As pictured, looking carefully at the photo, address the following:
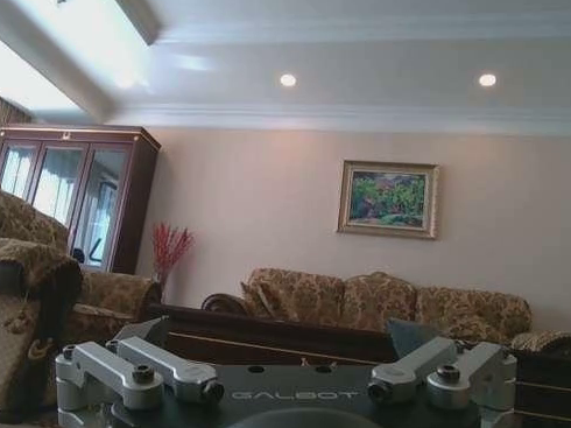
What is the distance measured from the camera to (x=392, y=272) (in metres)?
3.754

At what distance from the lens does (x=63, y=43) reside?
3.664 meters

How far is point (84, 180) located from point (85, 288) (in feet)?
5.874

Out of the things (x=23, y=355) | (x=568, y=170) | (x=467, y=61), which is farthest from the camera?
(x=568, y=170)

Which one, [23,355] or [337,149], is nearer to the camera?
[23,355]

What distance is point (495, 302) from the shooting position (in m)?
3.277

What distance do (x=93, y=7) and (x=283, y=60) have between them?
1.443m

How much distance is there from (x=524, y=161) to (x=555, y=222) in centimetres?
54.3

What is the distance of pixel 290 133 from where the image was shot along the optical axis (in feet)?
13.945

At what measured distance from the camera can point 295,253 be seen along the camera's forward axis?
392.2 centimetres

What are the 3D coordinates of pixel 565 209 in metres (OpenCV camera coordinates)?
(2.183, -0.035, 3.683)

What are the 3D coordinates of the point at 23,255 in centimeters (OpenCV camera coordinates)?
(-96.2, 15.4, 160.5)

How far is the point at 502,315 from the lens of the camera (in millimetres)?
3220

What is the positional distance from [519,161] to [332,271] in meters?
1.770

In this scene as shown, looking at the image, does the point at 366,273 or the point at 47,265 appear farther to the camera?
the point at 366,273

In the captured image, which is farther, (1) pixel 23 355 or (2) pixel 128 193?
(2) pixel 128 193

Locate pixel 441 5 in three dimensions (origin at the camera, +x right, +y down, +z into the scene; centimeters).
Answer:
(100.3, -135.3, 302.7)

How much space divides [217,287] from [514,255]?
7.810 ft

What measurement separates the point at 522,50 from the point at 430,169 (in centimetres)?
110.3

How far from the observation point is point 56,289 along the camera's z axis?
5.700 feet

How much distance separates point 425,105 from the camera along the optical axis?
4.036 m

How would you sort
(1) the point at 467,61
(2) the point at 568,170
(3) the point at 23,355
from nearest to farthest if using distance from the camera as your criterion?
(3) the point at 23,355 → (1) the point at 467,61 → (2) the point at 568,170

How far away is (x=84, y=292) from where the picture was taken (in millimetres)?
2505
